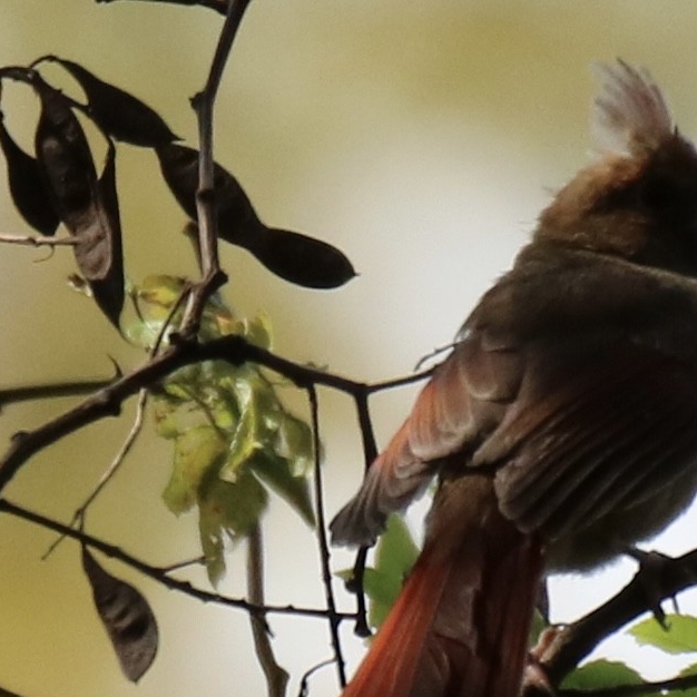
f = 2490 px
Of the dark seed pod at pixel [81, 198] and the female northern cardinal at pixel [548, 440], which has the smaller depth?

the dark seed pod

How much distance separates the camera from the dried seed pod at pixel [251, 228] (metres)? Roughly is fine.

0.60 metres

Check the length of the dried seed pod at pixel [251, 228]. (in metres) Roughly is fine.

0.05 metres

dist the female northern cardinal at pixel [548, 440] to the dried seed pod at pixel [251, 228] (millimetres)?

123 millimetres

